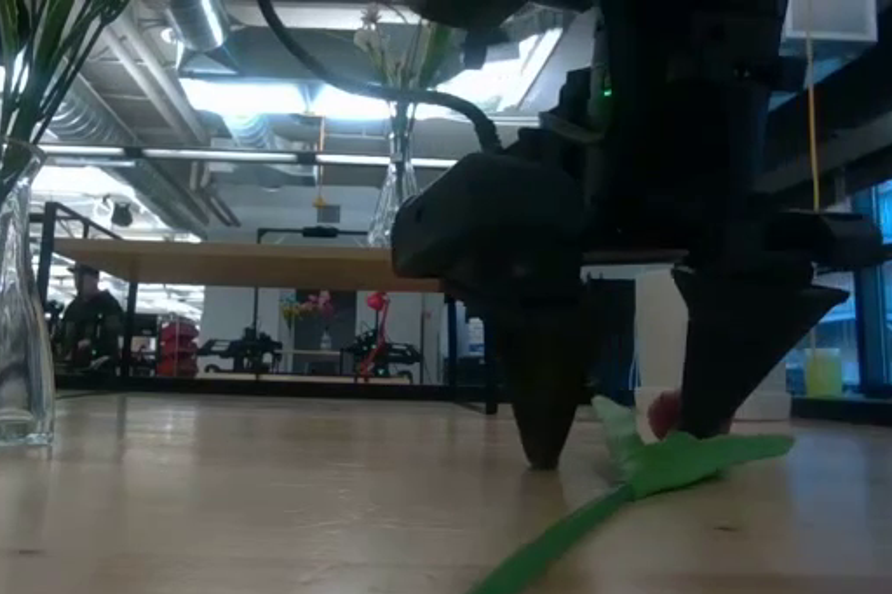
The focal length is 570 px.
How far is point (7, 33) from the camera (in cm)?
45.4
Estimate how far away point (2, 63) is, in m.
0.446
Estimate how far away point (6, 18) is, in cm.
44.3
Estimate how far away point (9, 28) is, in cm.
44.9
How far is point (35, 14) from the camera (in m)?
0.469
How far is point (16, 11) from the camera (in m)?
0.468
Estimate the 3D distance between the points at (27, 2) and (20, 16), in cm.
1.8
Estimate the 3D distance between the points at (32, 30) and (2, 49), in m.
0.046
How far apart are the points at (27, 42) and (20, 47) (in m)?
0.011
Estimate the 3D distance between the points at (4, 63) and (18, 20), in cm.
5.6
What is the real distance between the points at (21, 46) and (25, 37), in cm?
1.0
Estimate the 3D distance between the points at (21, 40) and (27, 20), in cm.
2.7
